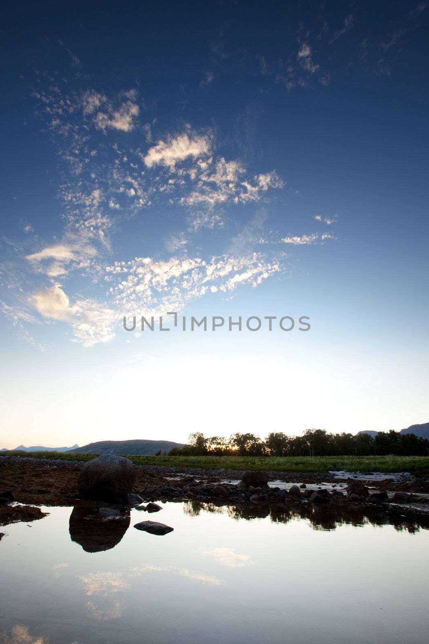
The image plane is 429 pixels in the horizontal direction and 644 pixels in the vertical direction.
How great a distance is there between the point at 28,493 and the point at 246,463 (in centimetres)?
5723

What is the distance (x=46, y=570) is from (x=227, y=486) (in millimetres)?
16841

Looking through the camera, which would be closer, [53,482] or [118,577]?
[118,577]

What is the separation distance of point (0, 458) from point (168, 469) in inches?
1612

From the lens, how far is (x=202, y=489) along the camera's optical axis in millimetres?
20570

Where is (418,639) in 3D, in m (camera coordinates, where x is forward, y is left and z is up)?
(5.00, -3.01, -4.69)

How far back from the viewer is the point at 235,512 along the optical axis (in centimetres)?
1475

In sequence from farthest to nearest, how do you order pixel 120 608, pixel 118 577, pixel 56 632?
pixel 118 577 > pixel 120 608 > pixel 56 632

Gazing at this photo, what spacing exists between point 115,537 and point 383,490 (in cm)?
1845

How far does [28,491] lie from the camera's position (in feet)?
53.8

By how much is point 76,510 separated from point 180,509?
14.9ft

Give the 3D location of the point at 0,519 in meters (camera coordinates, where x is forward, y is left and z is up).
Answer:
(10.66, 6.72, -6.20)

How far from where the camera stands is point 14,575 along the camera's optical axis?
255 inches

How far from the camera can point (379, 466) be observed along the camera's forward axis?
5049 centimetres

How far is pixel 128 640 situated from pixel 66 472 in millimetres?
30303

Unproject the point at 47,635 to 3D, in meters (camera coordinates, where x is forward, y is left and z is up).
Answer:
(4.52, 2.22, -4.17)

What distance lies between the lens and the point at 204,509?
50.8ft

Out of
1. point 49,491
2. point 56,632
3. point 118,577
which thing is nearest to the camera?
point 56,632

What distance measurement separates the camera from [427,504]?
56.4 feet

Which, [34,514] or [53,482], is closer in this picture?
[34,514]

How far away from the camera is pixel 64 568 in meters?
6.86

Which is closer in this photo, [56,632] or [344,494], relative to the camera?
[56,632]

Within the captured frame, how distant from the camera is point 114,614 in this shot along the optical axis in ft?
17.0
